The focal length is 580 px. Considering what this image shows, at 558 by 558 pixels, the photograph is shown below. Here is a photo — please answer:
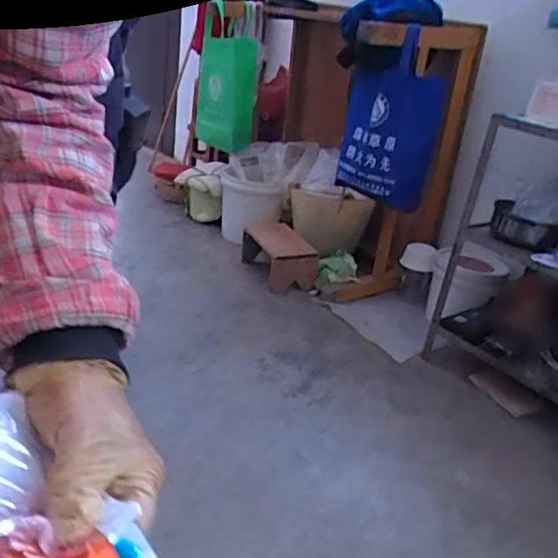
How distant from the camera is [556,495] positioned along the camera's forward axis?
121.4 centimetres

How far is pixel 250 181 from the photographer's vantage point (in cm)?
210.2

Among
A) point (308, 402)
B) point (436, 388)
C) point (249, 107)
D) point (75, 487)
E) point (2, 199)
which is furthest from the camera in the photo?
point (249, 107)

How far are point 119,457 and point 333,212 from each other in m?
1.784

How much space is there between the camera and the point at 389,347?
5.348 ft

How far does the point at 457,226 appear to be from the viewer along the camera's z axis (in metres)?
1.512

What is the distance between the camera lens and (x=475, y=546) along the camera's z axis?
41.75 inches

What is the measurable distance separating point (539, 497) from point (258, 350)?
0.730 metres

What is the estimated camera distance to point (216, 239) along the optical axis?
2137 mm

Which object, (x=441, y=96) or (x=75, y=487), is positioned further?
(x=441, y=96)

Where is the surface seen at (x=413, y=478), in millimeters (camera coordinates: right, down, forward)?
(271, 402, 1167)

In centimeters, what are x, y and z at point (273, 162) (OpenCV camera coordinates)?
(-2.0, -42.0, 208.3)

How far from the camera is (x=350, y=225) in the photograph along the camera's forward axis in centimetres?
199.4

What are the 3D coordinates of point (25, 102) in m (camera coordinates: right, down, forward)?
(-0.152, -0.105, 0.347)

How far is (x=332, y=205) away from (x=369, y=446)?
100.5 cm

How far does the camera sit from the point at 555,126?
4.347 feet

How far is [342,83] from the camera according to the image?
6.870 ft

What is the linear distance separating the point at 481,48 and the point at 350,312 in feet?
2.872

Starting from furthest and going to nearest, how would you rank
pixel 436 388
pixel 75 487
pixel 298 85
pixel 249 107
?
pixel 298 85 → pixel 249 107 → pixel 436 388 → pixel 75 487

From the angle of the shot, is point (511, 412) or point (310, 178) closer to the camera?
point (511, 412)

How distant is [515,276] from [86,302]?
1.386 m

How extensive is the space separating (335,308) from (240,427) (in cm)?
64.2

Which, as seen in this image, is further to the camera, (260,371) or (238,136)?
(238,136)
